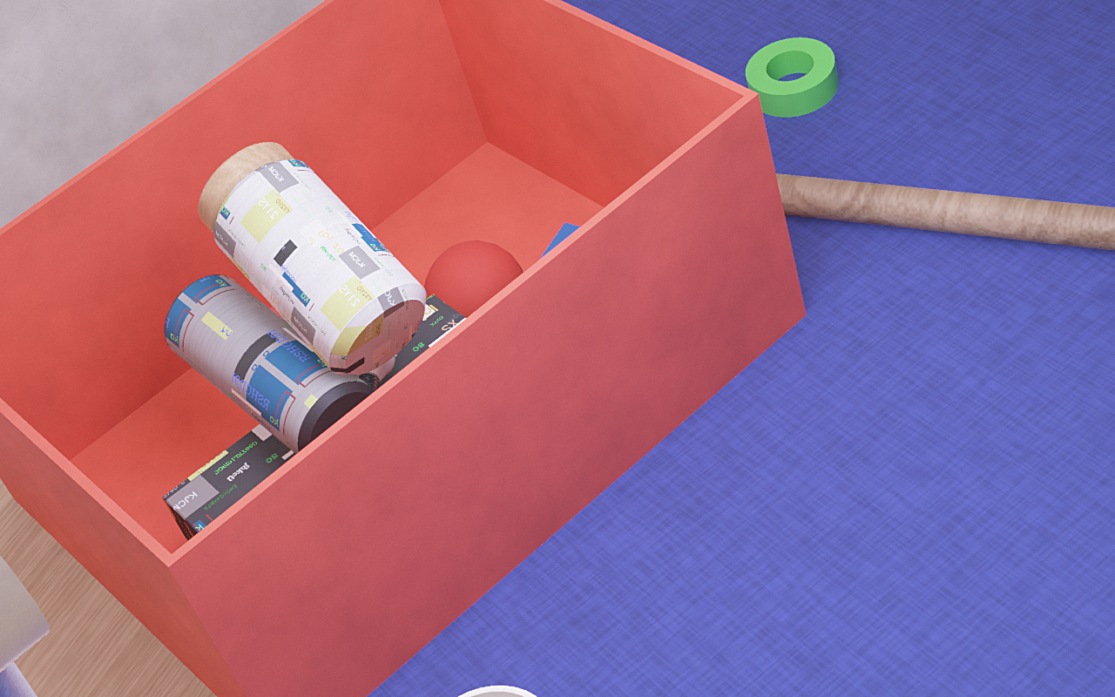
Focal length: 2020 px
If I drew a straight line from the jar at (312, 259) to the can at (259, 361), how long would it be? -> Around 7.4cm.
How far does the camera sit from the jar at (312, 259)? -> Around 105.0cm.
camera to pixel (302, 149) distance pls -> Around 127.9cm.
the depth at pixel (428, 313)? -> Around 116.9cm.
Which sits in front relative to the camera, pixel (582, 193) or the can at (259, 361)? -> The can at (259, 361).
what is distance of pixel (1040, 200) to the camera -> Around 118.7cm.
